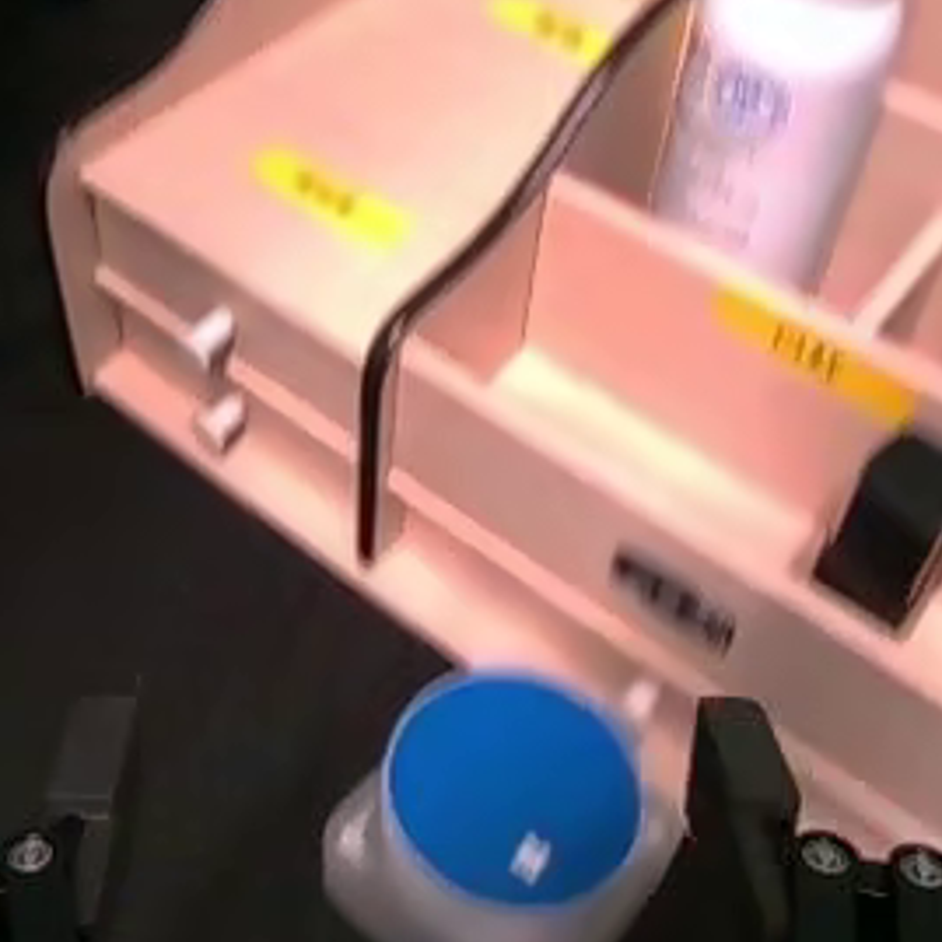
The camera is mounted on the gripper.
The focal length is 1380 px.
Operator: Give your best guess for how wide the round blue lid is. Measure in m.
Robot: 0.051
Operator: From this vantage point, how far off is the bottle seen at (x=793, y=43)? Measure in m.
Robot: 0.286
